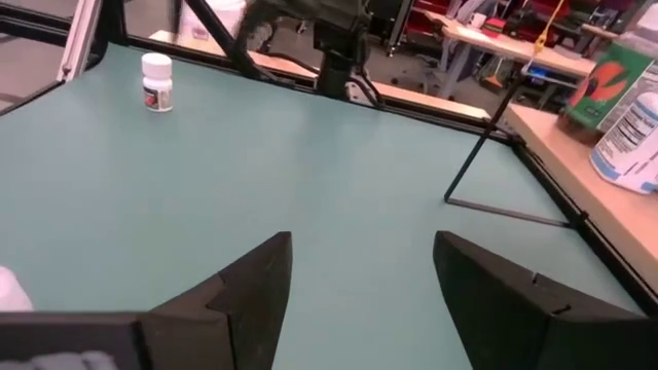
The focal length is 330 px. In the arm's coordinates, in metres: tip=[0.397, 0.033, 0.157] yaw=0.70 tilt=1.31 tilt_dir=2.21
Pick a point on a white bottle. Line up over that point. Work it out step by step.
White bottle: pixel (156, 62)
Going straight down, the gripper lands: below the picture
Offset right in the picture ≈ -0.214 m
Offset up in the picture ≈ 0.341 m
Picture right, in the arm's axes = (cos(yaw), sin(yaw)) = (cos(0.70), sin(0.70)) = (0.765, 0.644)
Picture up, in the arm's axes = (-sin(yaw), cos(yaw)) = (-0.644, 0.765)
Move = offset right * picture right + offset up * picture up = -0.214 * (0.765, 0.644) + 0.341 * (-0.644, 0.765) = (-0.383, 0.123) m
Target = tip + move = (0.397, 0.033) + (-0.383, 0.123) = (0.014, 0.156) m
Length of the move = sqrt((-0.383)^2 + 0.123^2) = 0.402 m
Lined up to begin with (within 0.02 m)? 0.402 >= 0.02, so no
